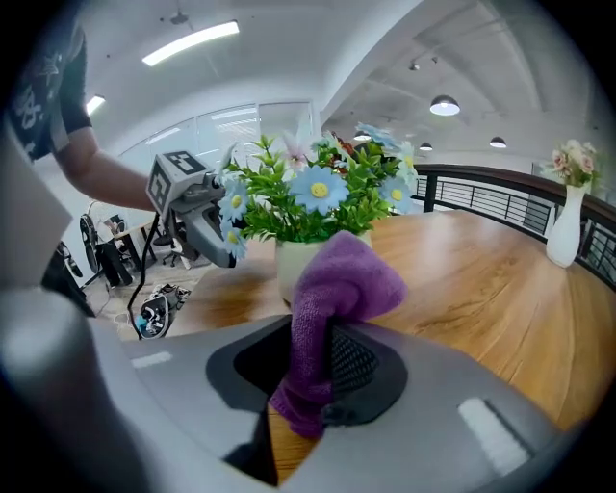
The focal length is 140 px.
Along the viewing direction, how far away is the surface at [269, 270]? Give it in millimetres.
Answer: 238 millimetres
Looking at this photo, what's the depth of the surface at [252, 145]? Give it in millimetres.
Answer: 2099 millimetres
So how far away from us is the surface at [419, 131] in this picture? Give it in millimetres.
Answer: 3843 millimetres
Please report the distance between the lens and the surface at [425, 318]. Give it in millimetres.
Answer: 121 millimetres
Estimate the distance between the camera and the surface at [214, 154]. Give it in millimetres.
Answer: 2004 millimetres
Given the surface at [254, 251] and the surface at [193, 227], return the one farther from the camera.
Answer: The surface at [254, 251]
